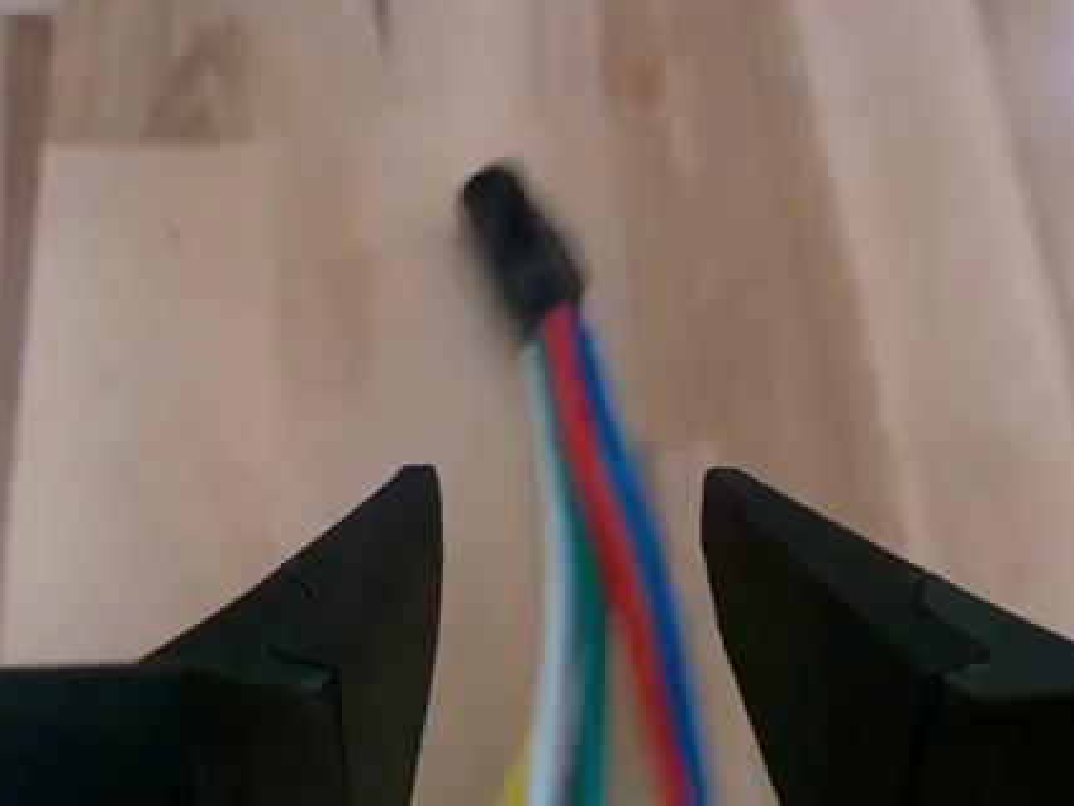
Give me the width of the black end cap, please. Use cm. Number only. 1.7
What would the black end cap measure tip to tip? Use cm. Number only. 3.3
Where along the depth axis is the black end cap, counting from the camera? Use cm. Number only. 16.8
